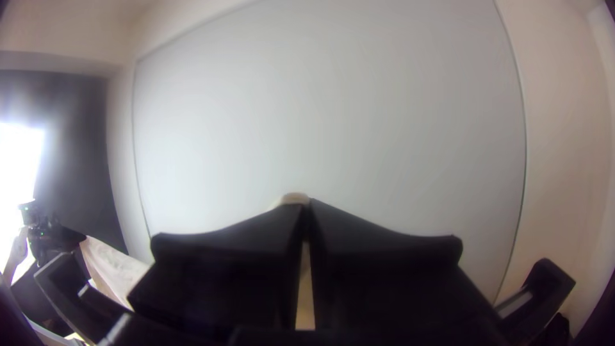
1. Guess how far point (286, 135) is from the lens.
Approx. 28.4 inches
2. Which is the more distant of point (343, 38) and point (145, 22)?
Point (145, 22)
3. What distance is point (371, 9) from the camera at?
Approx. 24.0 inches
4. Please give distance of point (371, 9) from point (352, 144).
Approx. 18.2 inches
